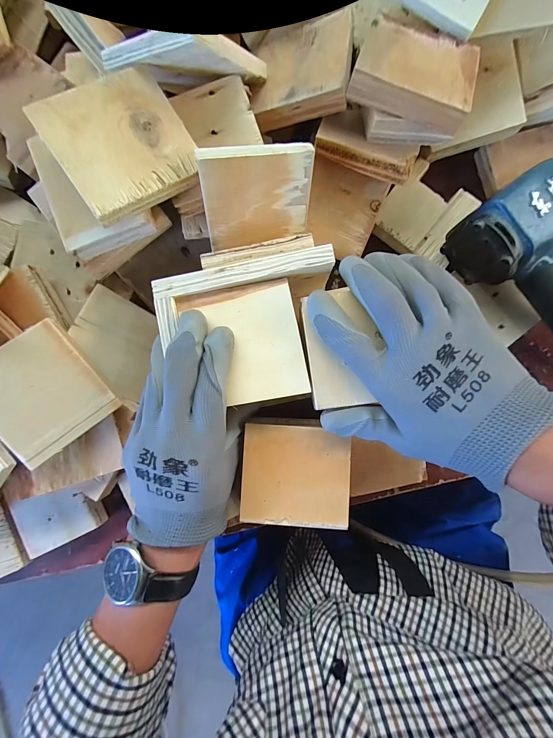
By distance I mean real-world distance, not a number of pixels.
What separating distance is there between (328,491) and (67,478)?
0.23 meters

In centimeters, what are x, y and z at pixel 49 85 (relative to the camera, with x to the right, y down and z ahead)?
(-19.8, -24.7, 25.7)

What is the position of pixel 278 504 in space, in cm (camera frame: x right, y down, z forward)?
(0.2, 11.4, 24.9)

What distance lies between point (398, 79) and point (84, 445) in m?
0.38

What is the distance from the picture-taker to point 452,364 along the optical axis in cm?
18.9

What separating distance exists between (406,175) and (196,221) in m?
0.18

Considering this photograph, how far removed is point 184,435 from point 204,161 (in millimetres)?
187

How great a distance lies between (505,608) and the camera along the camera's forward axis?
0.32 meters

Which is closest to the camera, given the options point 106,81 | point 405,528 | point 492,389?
point 492,389

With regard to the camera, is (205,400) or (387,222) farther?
(387,222)

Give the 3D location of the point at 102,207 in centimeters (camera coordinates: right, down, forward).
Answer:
(-11.9, -11.0, 20.2)

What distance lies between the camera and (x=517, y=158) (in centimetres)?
29.8

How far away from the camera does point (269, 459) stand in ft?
0.82

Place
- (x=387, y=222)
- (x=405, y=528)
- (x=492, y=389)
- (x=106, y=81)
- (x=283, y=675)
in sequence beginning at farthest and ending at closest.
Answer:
(x=405, y=528) > (x=387, y=222) > (x=283, y=675) > (x=106, y=81) > (x=492, y=389)

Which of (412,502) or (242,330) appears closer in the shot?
(242,330)

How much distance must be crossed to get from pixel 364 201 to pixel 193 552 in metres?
0.34

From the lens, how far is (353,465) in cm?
29.1

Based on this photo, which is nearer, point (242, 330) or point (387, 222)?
point (242, 330)

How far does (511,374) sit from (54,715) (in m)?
0.36

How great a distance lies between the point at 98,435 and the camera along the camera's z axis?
26.4cm

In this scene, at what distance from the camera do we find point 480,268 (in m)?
0.26

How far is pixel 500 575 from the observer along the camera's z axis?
357mm

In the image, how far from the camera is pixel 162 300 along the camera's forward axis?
0.748 ft
